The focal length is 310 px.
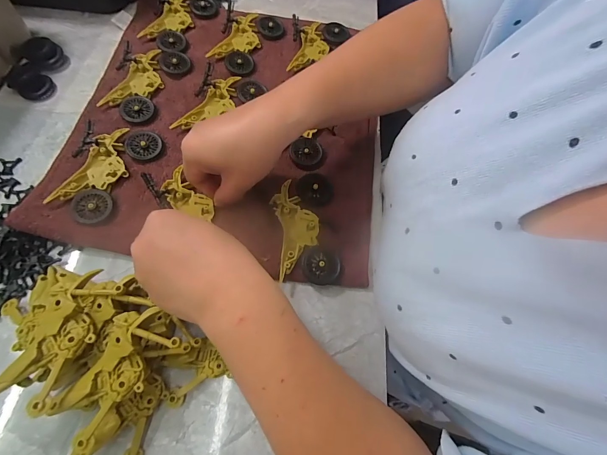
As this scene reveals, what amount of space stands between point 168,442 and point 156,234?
165mm

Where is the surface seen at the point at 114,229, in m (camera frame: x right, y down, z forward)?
(-0.183, 0.002, 0.301)

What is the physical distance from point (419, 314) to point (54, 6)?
621 mm

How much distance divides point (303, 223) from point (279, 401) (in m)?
0.169

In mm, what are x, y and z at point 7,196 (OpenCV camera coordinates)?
(-302, -32, 316)

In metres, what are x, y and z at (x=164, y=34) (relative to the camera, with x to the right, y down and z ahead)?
(-0.187, -0.259, 0.415)

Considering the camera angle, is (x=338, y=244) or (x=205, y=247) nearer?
(x=205, y=247)

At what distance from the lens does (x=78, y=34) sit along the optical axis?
424 millimetres

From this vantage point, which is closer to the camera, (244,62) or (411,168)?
(411,168)

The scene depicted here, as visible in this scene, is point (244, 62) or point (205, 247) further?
point (244, 62)

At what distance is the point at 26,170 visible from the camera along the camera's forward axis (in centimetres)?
33.1

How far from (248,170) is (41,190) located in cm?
22.5

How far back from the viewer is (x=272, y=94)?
0.250m

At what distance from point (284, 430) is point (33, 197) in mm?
320

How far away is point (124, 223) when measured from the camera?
305 millimetres

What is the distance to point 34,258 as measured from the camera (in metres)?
0.284

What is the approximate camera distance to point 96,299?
24.2 centimetres

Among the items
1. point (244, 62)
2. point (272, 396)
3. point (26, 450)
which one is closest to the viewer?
point (272, 396)

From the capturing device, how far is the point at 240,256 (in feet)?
0.699

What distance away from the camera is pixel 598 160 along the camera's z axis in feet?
0.496

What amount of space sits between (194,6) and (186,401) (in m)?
0.500

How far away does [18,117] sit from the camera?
1.188ft

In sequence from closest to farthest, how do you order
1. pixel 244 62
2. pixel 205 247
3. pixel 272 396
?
pixel 272 396, pixel 205 247, pixel 244 62
